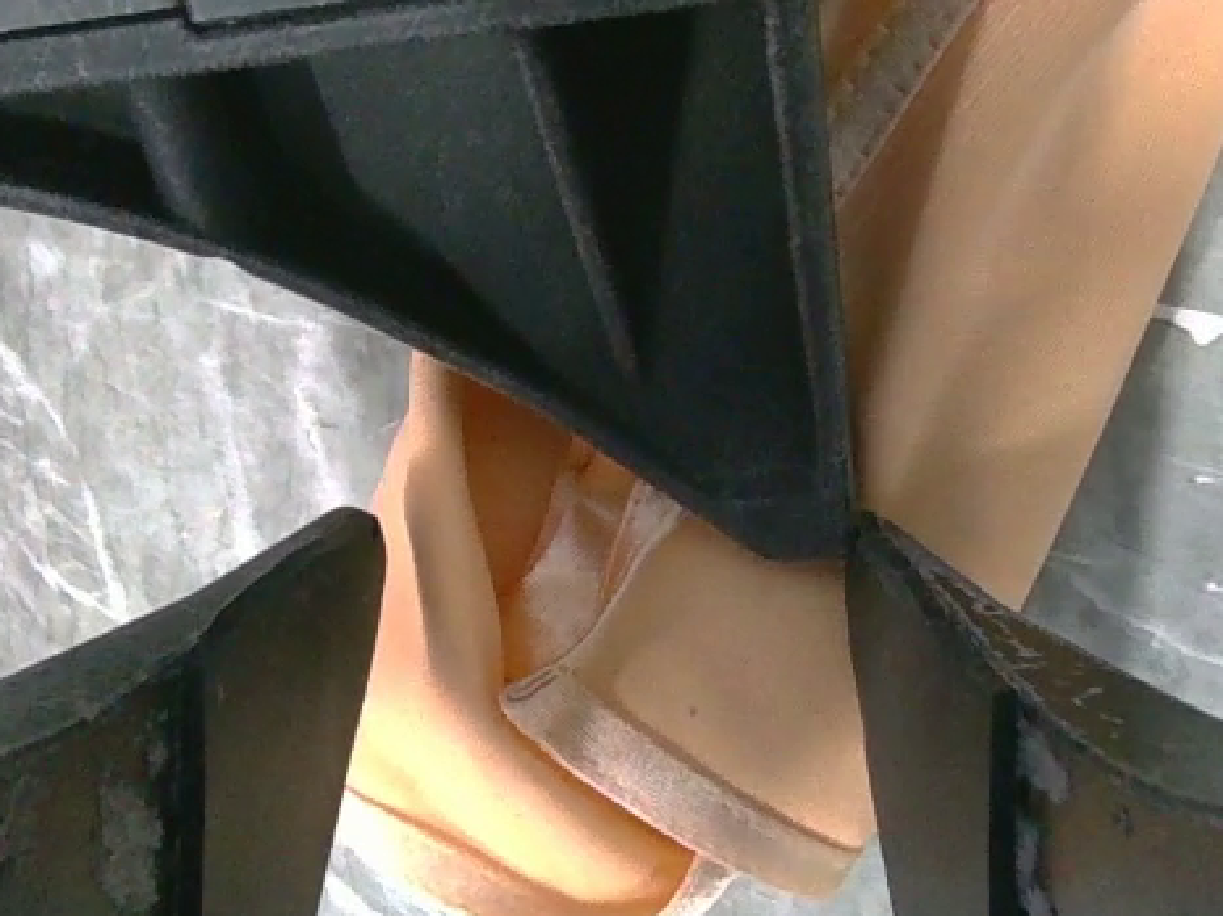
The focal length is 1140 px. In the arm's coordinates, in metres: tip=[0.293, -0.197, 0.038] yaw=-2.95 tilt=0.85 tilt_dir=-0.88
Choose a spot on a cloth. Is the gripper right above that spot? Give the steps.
Cloth: pixel (612, 736)
Spot straight below the gripper: (628, 523)
Error right in the picture ≈ 0.003 m
Error up in the picture ≈ -0.026 m
Picture right, in the arm's axes = (cos(yaw), sin(yaw)) = (cos(-2.95), sin(-2.95)) = (-0.982, -0.190)
Picture up, in the arm's axes = (-sin(yaw), cos(yaw)) = (0.190, -0.982)
Move = error right × picture right + error up × picture up = 0.003 × (-0.982, -0.190) + (-0.026) × (0.190, -0.982) = (-0.008, 0.025) m
Goal = tip + move = (0.293, -0.197) + (-0.008, 0.025) = (0.285, -0.172) m
Distance to move = √((-0.008)² + 0.025²) = 0.026 m
Lined up (within 0.02 m)? 0.026 ≥ 0.02, so no
